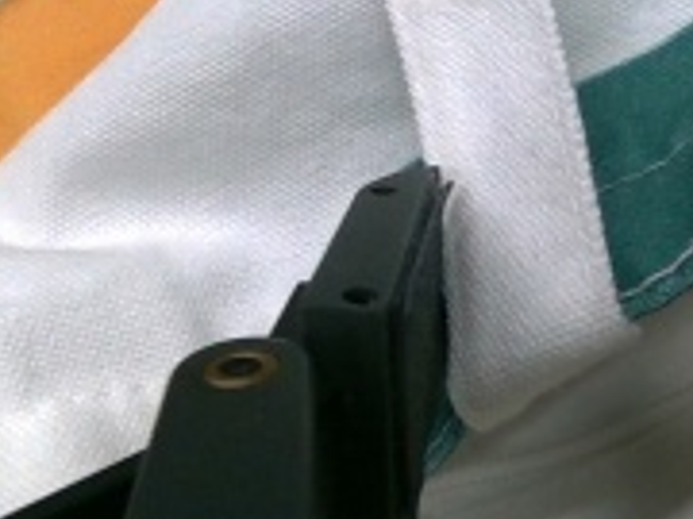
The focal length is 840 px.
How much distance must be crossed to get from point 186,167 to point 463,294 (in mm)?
58

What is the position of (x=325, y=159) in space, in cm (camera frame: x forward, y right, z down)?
(13.1, -0.3, -1.5)

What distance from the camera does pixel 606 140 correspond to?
0.103 metres

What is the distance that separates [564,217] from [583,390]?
0.026 meters

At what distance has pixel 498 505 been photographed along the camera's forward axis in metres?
0.109

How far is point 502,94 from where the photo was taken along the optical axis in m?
0.100

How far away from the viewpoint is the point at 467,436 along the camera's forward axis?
0.350ft

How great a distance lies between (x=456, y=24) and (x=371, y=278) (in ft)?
0.132

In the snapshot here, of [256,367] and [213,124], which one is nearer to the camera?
[256,367]

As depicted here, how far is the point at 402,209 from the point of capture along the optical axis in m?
0.095

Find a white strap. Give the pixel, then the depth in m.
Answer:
(483, 67), 0.102 m

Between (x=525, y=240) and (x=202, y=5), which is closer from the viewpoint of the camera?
(x=525, y=240)

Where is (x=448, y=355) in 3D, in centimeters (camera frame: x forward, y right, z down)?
(10.0, 1.2, 1.1)

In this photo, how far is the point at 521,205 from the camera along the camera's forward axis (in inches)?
3.81

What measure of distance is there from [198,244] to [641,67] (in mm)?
72

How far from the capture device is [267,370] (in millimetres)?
74

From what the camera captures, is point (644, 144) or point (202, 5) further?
point (202, 5)

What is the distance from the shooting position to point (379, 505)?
8.1 cm
